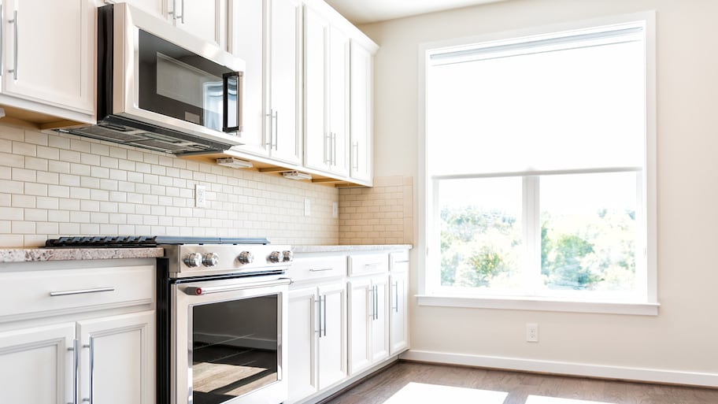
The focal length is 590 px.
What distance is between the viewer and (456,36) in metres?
4.34

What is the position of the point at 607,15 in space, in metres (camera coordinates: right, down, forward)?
(1.66, -1.25, 3.94)

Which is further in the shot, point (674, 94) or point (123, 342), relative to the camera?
point (674, 94)

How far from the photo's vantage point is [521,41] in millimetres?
4184

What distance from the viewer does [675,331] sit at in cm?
370

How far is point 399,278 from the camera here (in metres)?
4.17

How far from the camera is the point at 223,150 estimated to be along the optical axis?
2.75 meters

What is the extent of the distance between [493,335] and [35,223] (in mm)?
3017

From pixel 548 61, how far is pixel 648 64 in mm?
649

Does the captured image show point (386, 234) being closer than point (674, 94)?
No

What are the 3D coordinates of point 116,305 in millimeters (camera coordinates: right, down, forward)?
(-743, 316, 1804)

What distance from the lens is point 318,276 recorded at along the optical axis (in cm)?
306

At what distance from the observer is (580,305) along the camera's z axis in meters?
3.89

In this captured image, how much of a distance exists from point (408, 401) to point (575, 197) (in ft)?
6.07

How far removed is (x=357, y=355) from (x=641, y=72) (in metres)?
2.62

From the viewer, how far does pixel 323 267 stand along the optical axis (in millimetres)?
3115

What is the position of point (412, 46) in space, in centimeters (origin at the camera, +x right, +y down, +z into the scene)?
(41, -119, 449)

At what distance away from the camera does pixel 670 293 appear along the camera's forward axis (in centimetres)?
372

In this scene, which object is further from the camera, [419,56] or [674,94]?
[419,56]

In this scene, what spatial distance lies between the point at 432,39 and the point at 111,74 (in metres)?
2.83

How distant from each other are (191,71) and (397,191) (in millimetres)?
2310

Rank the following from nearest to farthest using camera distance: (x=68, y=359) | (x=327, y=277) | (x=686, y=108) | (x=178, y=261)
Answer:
1. (x=68, y=359)
2. (x=178, y=261)
3. (x=327, y=277)
4. (x=686, y=108)

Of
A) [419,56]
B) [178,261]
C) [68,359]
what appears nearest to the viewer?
[68,359]
